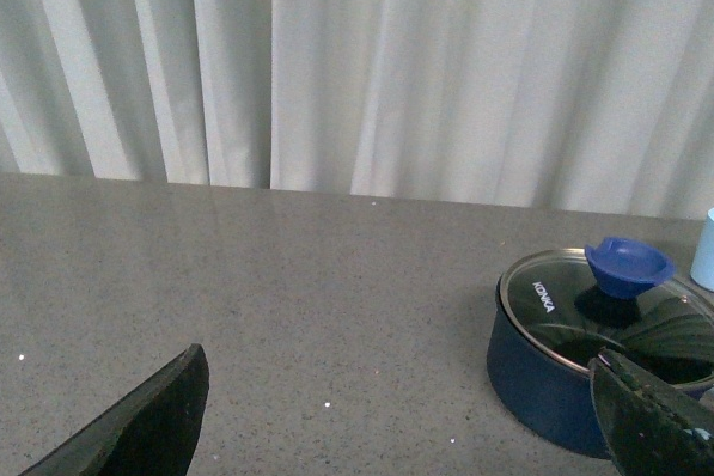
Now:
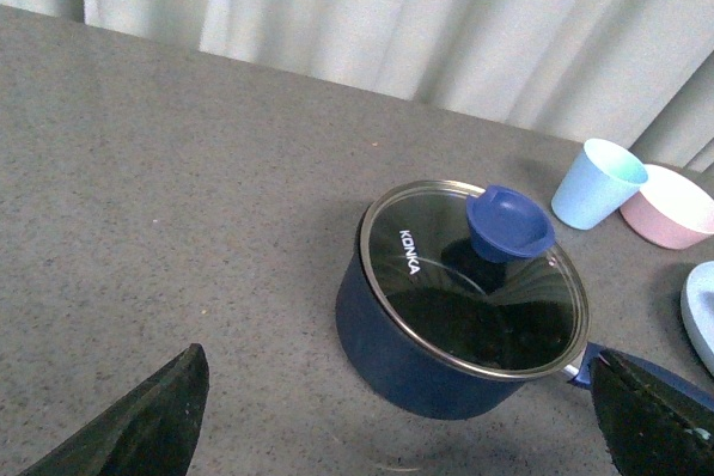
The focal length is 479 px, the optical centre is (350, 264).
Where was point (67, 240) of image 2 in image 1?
[272, 326]
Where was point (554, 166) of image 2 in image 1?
[687, 243]
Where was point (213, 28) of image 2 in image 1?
[360, 176]
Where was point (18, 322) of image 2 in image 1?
[245, 380]
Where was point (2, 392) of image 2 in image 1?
[239, 426]
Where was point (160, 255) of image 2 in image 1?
[339, 333]
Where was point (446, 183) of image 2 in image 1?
[569, 251]
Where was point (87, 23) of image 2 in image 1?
[272, 188]
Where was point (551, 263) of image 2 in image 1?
[685, 302]
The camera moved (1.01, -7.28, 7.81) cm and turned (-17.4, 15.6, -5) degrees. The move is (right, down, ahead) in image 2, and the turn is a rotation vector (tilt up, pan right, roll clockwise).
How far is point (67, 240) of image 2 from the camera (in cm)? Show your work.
In image 1: (272, 326)
Lens distortion: small
Without the rotation = (272, 326) rotated by (17.4, -15.6, 5) degrees = (127, 164)
Disparity in y = 164 - 240 = -76 px
Pixels from centre = 164 - 264 = -100 px
Depth = (focal length · move down - pixels from centre · move ahead) / disparity = (479 · (-7.28) - (-100) · 7.81) / (-76) = (-3487.12 - (-781)) / (-76) = -2706.12 / (-76) = 35.6 cm
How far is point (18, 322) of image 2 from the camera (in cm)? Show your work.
In image 1: (245, 380)
Lens distortion: small
Without the rotation = (245, 380) rotated by (17.4, -15.6, 5) degrees = (95, 219)
Disparity in y = 219 - 322 = -103 px
Pixels from centre = 219 - 264 = -45 px
Depth = (focal length · move down - pixels from centre · move ahead) / disparity = (479 · (-7.28) - (-45) · 7.81) / (-103) = (-3487.12 - (-351.45)) / (-103) = -3135.67 / (-103) = 30.4 cm
